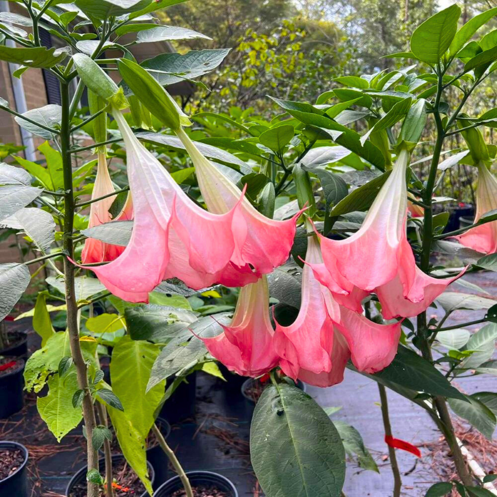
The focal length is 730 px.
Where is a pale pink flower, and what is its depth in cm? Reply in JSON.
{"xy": [381, 256], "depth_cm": 78.5}
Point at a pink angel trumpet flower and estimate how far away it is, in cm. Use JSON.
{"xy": [166, 232], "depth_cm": 75.0}
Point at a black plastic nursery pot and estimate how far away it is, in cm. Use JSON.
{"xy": [157, 454], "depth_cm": 202.3}
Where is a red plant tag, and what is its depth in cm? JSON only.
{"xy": [402, 445], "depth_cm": 132.4}
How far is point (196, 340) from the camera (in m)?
1.116
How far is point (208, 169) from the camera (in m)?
0.832
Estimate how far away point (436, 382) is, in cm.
96.5
